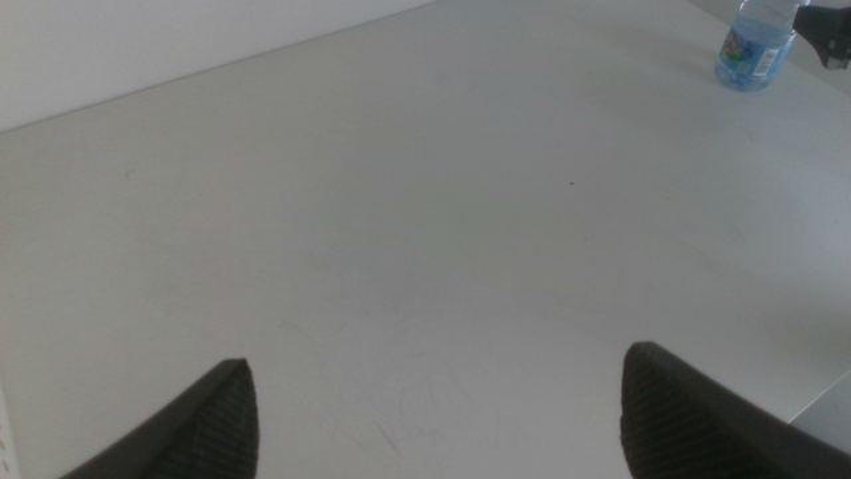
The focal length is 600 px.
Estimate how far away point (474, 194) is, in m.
0.554
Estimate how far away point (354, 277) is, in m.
0.490
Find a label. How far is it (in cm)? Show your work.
Location: (751, 59)
Edges: (749, 75), (756, 42)
Apparent size = √((756 − 749)² + (75 − 42)²) = 34 px
Actual size ≈ 3.5 cm
Depth = focal length × actual size ÷ apparent size = 600 × 3.5 ÷ 34 = 61.8 cm
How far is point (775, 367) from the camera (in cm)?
44.9
